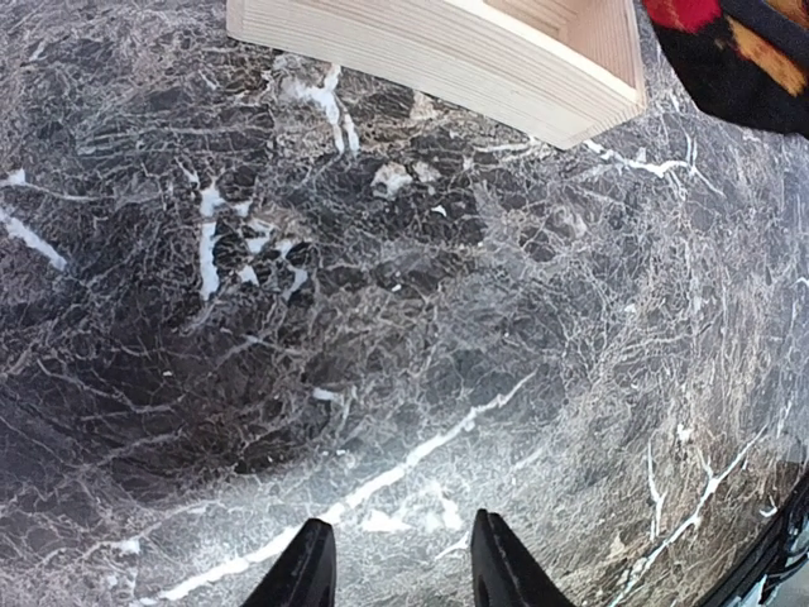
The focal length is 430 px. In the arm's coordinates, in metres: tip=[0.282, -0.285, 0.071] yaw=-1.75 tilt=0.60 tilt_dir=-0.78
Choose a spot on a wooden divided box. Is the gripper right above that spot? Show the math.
Wooden divided box: pixel (551, 68)
Spot straight below the gripper: (343, 466)
Error right in the picture ≈ 0.063 m
Error up in the picture ≈ 0.139 m
Picture right, in the arm's axes = (cos(yaw), sin(yaw)) = (cos(-1.75), sin(-1.75)) = (-0.178, -0.984)
Picture up, in the arm's axes = (-sin(yaw), cos(yaw)) = (0.984, -0.178)
Move = error right * picture right + error up * picture up = 0.063 * (-0.178, -0.984) + 0.139 * (0.984, -0.178) = (0.126, -0.087) m
New position = tip + move = (0.282, -0.285) + (0.126, -0.087) = (0.408, -0.372) m
Distance to move = sqrt(0.126^2 + (-0.087)^2) = 0.153 m
Lined up (within 0.02 m)? 0.153 >= 0.02, so no
